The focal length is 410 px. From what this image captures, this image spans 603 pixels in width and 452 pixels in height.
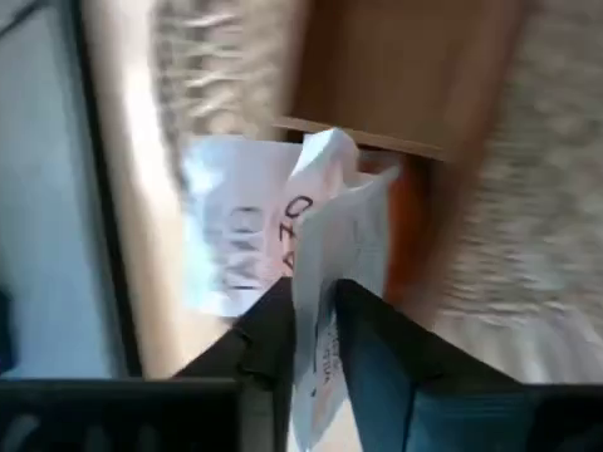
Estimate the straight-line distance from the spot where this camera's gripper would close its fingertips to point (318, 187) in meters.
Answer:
0.03

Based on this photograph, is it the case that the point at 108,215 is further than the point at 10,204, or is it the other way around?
the point at 10,204

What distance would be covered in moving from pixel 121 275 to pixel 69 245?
1.81 m

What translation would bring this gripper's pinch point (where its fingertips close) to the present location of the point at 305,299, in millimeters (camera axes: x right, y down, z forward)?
(-5, -3, -19)

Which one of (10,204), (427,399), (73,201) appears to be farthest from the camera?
(10,204)

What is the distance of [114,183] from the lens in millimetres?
298

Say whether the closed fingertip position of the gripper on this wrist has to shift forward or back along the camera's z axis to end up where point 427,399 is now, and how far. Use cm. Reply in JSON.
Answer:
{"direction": "back", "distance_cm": 5.4}

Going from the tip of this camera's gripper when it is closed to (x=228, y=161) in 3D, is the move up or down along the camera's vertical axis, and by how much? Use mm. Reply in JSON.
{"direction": "up", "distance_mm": 41}

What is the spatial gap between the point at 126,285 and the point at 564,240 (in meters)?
0.28

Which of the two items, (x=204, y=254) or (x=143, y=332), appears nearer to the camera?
(x=204, y=254)

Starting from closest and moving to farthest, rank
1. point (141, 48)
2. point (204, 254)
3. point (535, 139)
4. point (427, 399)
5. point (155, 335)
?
1. point (427, 399)
2. point (204, 254)
3. point (535, 139)
4. point (141, 48)
5. point (155, 335)

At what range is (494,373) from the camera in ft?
0.21

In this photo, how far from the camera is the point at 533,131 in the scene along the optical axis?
0.16 m

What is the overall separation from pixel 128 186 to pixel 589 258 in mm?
273

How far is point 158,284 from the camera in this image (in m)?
0.29

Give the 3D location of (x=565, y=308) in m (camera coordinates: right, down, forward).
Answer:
(0.103, 0.032, 0.161)

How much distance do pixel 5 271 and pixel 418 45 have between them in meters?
2.69

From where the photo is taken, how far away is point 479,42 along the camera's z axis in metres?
0.16

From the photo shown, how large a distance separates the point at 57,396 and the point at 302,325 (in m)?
0.06

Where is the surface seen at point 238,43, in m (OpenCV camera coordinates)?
(-0.036, -0.102, 0.225)

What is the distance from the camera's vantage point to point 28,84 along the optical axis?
186.7 centimetres

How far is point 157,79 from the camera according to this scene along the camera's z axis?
26.0cm

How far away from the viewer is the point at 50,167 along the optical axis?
184.6 centimetres

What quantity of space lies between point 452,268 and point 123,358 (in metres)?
0.25

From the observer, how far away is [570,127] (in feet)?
0.50

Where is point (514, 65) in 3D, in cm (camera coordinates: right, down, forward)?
(8.2, -6.2, 16.0)

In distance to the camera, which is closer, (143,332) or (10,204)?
(143,332)
